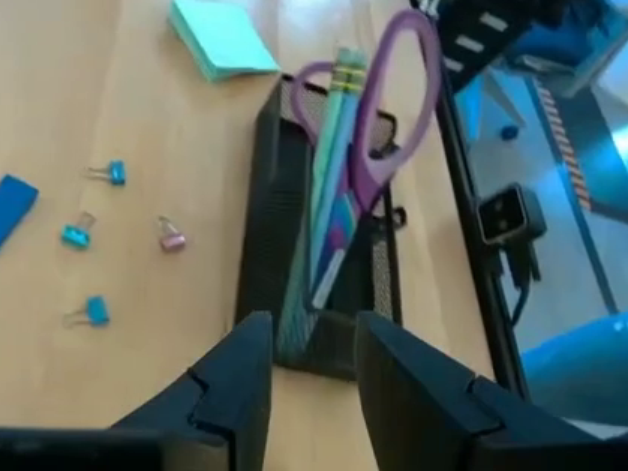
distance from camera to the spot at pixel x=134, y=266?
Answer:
About 28.5cm
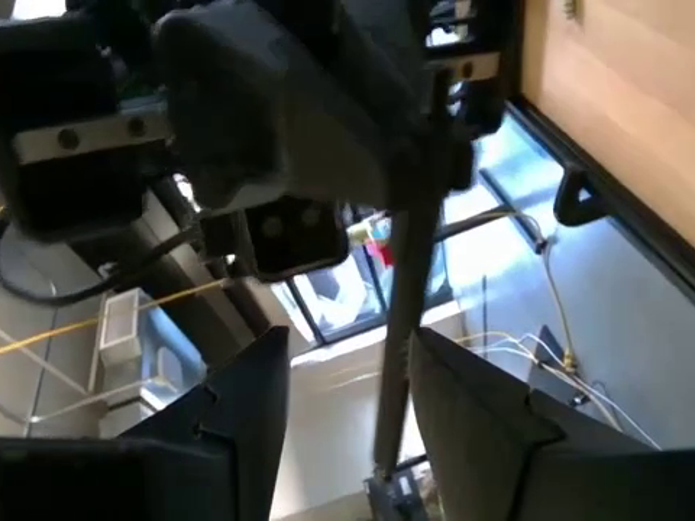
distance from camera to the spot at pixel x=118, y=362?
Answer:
About 361.6cm
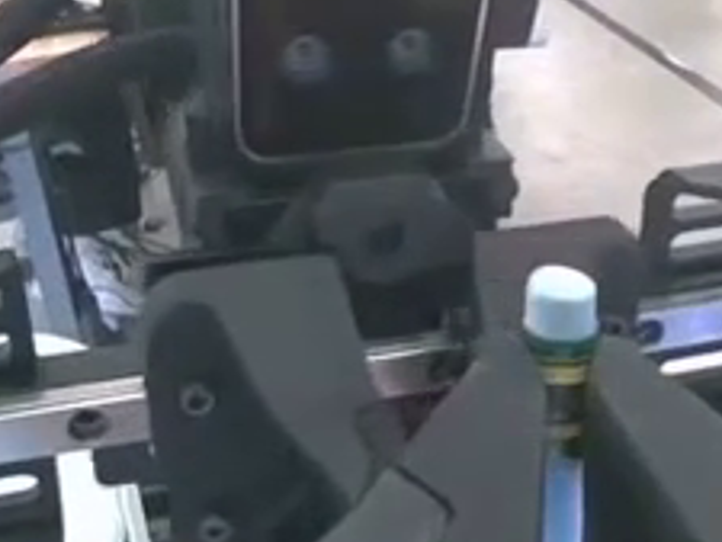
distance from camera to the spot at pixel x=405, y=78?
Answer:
About 18.7cm
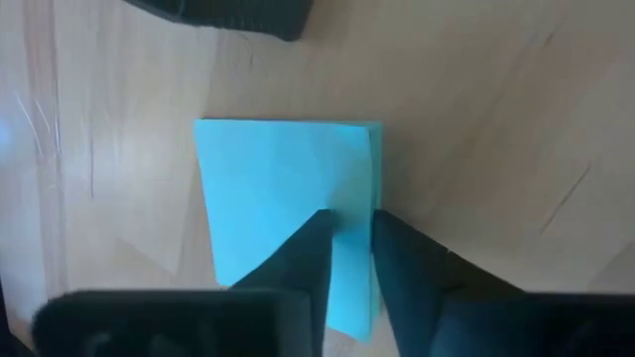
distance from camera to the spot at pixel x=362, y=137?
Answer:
About 10.1cm
